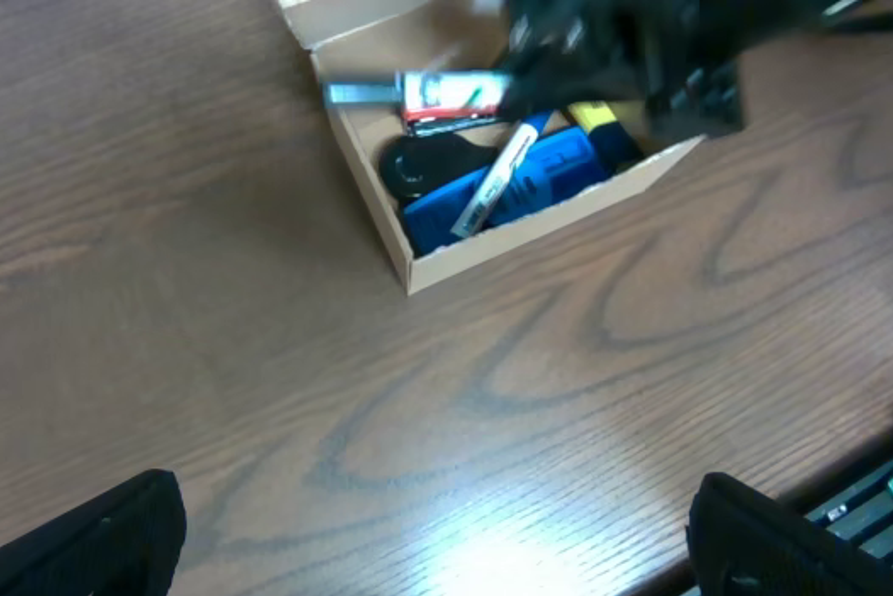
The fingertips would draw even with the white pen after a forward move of 289mm.
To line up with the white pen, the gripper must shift right.
